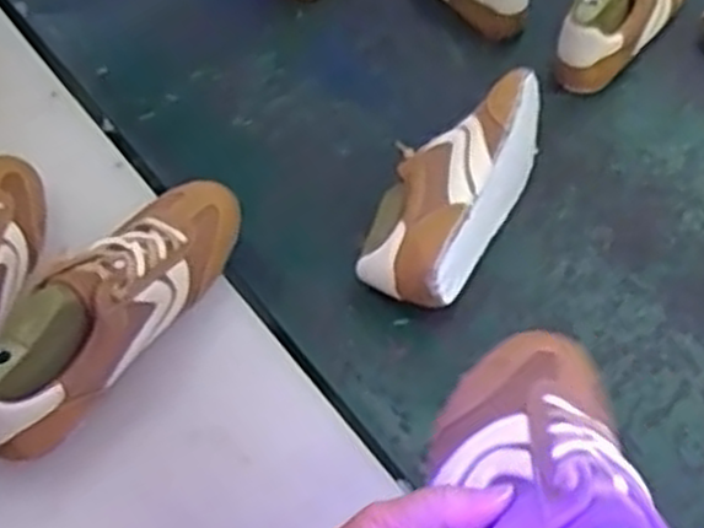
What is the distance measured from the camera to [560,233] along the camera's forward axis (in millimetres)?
841

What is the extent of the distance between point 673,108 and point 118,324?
0.596 meters

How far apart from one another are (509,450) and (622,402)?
368 mm

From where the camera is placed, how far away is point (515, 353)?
454 millimetres

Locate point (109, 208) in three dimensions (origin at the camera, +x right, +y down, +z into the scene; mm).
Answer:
(-216, -50, 886)

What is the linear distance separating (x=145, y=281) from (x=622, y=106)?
52.4cm

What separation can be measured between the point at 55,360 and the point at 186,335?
109 millimetres

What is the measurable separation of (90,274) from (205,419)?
0.136 meters

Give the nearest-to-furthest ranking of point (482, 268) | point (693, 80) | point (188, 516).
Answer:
point (188, 516)
point (482, 268)
point (693, 80)

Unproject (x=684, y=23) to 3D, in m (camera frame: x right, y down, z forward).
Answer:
(0.371, -0.269, 0.993)

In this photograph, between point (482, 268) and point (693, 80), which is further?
point (693, 80)

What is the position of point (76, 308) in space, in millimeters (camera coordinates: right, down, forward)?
(-185, 32, 667)

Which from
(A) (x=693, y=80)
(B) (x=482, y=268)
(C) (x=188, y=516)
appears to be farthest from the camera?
(A) (x=693, y=80)

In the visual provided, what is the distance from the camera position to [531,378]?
0.436 m

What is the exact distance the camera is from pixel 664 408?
28.33 inches

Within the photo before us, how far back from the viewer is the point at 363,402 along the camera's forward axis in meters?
0.745

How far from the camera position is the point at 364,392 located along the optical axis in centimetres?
74.9

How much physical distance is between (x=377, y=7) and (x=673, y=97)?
349mm

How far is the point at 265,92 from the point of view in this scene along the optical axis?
97.5cm

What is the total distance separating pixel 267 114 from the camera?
0.961 meters

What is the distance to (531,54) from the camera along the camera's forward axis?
980mm
